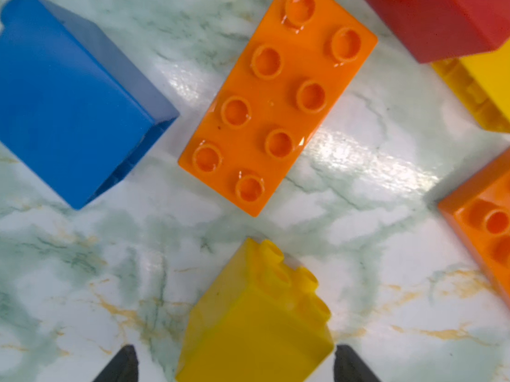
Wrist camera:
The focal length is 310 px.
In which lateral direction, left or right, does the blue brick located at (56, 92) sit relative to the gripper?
Left, judging by the image.
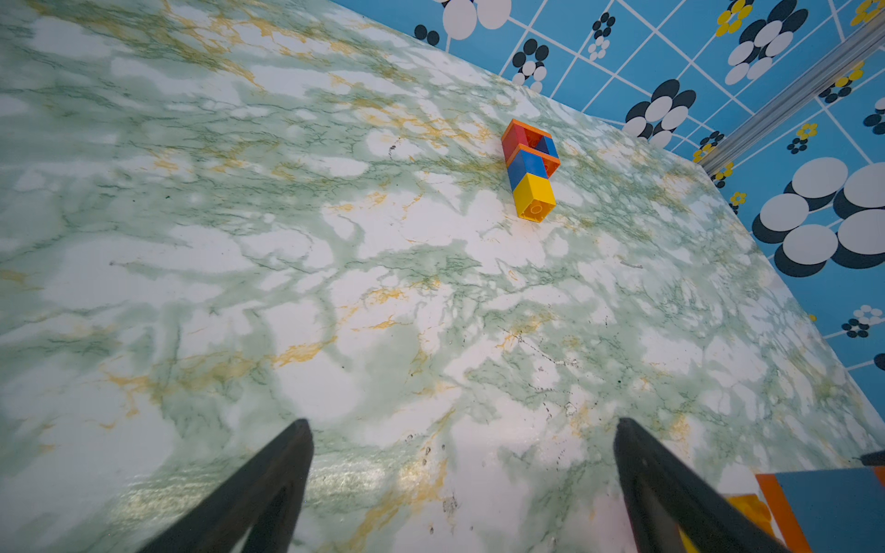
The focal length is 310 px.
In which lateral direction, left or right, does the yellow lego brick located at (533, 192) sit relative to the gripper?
Right, judging by the image.
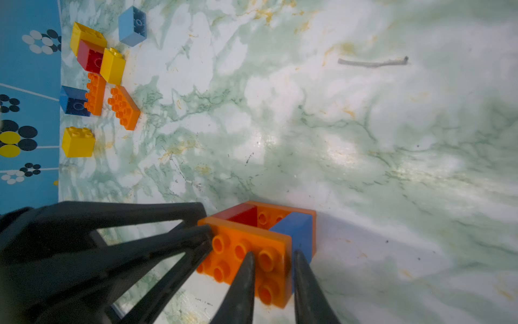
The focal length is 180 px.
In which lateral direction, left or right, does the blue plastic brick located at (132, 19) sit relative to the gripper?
Left, judging by the image.
